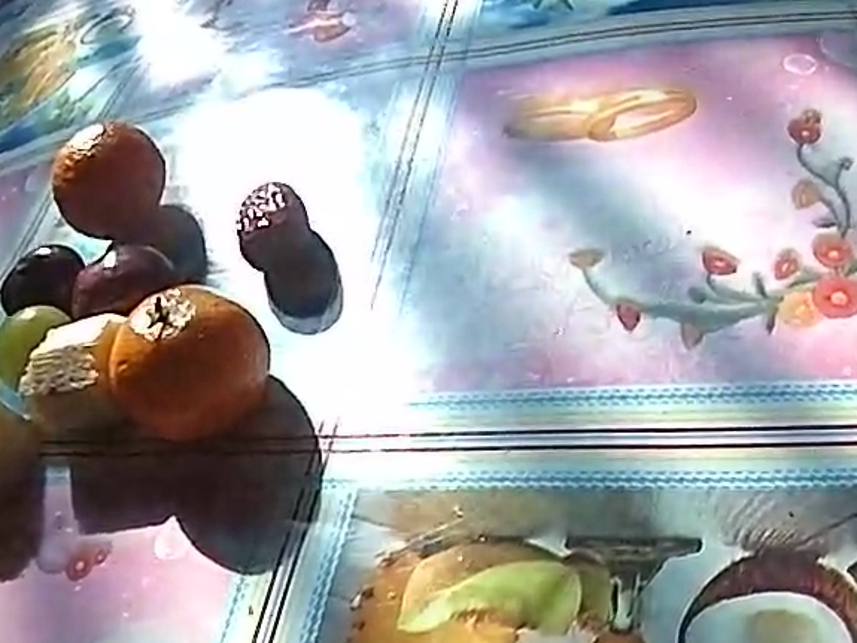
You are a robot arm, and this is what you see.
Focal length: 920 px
The small orange near (x=193, y=361) measures 1.4 inches across.
The range from the camera to the small orange near (x=193, y=361) is 7.7 inches.
